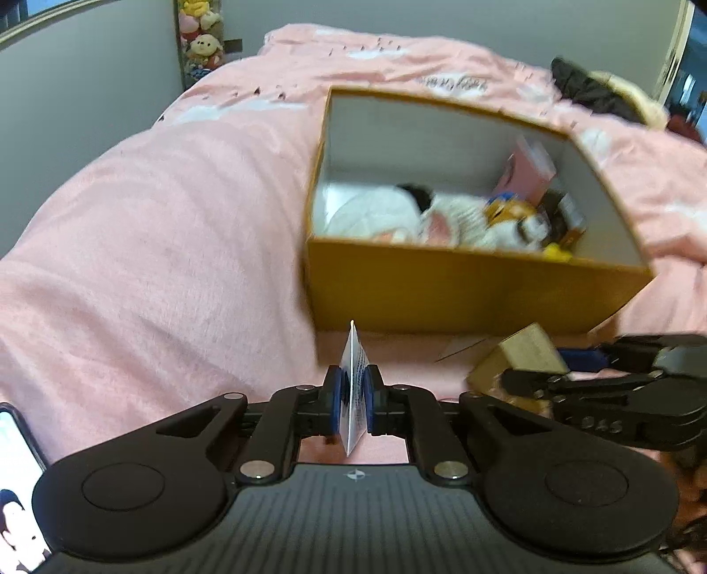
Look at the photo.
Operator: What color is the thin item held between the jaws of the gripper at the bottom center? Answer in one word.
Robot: White
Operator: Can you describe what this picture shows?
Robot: A black gripper is in front of an open golden-brown box of plush toys and small items on a pink blanket, with a second gripper at the right and part of a phone at the lower left.
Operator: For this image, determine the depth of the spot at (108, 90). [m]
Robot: 0.888 m
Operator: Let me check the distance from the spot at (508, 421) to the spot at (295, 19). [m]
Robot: 2.090 m
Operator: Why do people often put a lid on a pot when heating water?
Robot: A lid traps heat and steam, so the water boils faster.
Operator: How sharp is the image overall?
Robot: It is fairly soft, with some blur, especially toward the right side.
